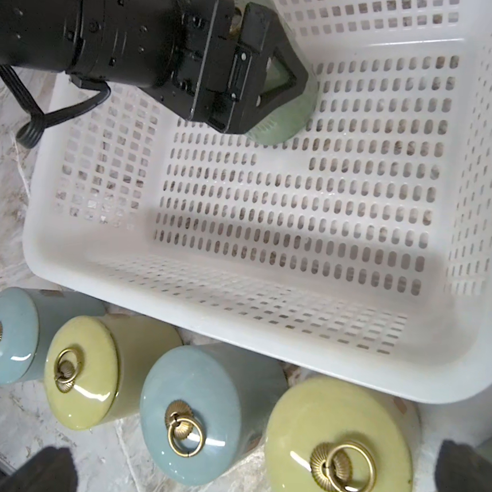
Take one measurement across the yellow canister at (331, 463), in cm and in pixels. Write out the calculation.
Real size ≈ 7.7 cm
Opposite edges: (265, 443), (412, 488)
Size in the image = √((412 - 265)² + (488 - 443)²) = 154 px
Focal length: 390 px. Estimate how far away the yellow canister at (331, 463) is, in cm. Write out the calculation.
Depth = focal length × real size / size in the image = 390 × 7.7 / 154 = 19.5 cm
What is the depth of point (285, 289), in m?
0.302
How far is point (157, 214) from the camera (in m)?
0.390
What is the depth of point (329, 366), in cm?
19.4
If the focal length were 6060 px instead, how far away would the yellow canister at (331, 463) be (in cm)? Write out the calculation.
Depth = focal length × real size / size in the image = 6060 × 7.7 / 154 = 303.0 cm
